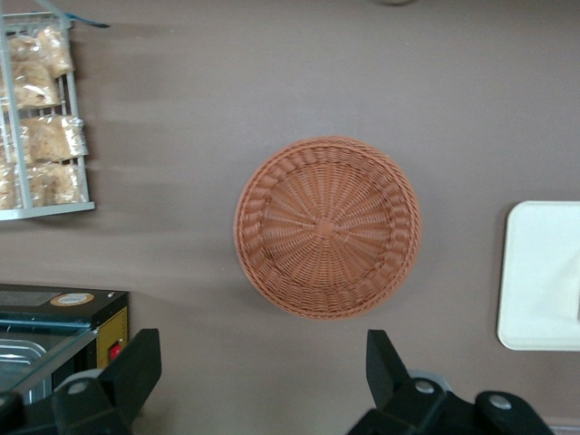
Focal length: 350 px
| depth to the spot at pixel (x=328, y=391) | 65 cm. |
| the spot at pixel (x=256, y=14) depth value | 57 cm. |
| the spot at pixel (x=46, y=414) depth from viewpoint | 10 cm. |
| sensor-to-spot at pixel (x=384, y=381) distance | 12 cm. |
